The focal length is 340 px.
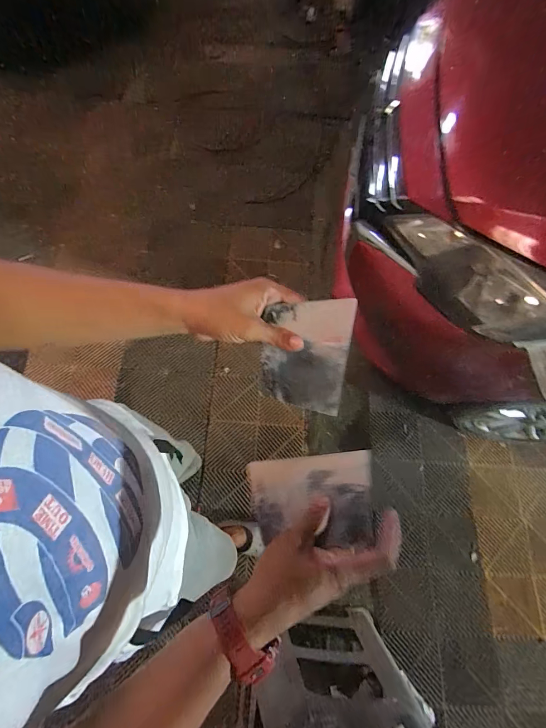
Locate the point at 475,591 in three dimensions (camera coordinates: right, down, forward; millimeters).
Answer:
(710, 796, 1207)

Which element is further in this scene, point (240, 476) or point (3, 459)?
point (240, 476)

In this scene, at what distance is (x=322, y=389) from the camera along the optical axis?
419 mm

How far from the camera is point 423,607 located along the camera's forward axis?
3.951 ft

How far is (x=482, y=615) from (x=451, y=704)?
0.278 m

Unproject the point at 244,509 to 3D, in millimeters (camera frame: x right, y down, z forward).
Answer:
(-110, 556, 1319)

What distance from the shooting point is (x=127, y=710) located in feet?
0.922

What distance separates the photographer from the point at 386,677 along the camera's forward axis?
844 millimetres

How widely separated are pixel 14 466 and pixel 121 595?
0.207 metres

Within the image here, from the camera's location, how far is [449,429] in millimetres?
1366

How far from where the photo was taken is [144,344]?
1.466 meters

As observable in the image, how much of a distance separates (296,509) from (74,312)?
32.0 cm

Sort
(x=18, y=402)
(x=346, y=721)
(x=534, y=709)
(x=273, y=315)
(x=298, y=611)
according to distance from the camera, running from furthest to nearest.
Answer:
(x=534, y=709) > (x=346, y=721) > (x=273, y=315) > (x=298, y=611) > (x=18, y=402)

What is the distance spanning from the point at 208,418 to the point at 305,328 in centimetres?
113.5

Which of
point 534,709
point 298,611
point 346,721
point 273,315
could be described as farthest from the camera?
point 534,709

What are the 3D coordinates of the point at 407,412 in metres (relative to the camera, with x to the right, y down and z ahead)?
(0.552, 0.198, 1.413)

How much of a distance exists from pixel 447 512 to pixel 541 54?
5.133ft

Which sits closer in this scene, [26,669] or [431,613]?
[26,669]

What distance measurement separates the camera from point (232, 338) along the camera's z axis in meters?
0.372

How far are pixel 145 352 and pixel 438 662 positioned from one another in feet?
5.047

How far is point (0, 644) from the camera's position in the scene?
0.193m

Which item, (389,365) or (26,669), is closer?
(26,669)

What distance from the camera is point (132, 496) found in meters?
0.355
